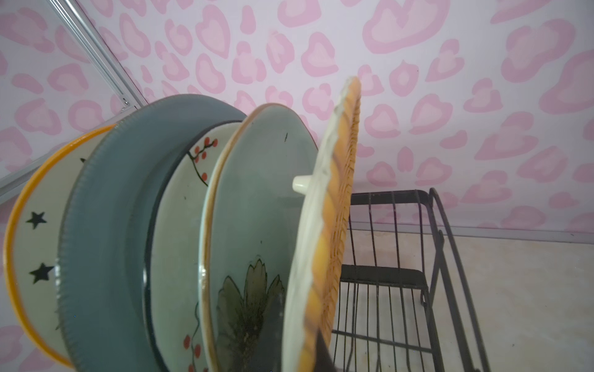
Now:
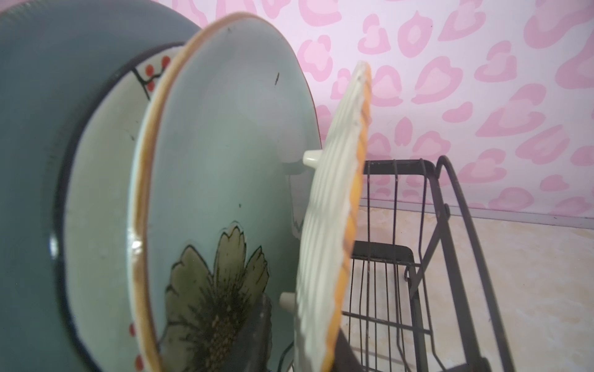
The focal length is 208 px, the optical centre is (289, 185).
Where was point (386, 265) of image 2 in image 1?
[401, 290]
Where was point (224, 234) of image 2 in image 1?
[250, 266]
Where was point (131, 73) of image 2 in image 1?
[186, 154]
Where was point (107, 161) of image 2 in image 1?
[171, 218]
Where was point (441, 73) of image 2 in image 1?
[432, 108]
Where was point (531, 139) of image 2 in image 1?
[529, 160]
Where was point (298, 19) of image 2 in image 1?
[301, 73]
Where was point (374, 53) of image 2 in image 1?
[370, 94]
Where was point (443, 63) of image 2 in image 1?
[433, 99]
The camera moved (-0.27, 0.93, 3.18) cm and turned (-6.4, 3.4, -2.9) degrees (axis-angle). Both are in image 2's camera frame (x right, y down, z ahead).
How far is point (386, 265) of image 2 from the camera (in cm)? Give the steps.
In image 1: (401, 290)
Lens distortion: small, but non-square pixels can throw off triangulation
Depth by eye ≈ 36.2 cm
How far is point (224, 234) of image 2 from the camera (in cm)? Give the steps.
In image 1: (250, 266)
Lens distortion: small
Corrected for the turn = (250, 266) rotated by (6.4, -3.4, 2.9) degrees = (235, 239)
Shift in x = 235 - 224 = 11 px
Pixels from centre = 235 - 289 = -54 px
Depth = (focal length * move right - pixels from centre * move ahead) / shift = (208 * (-0.27) - (-54) * 3.18) / 11 = (-56.16 - (-171.72)) / 11 = 115.56 / 11 = 10.5 cm
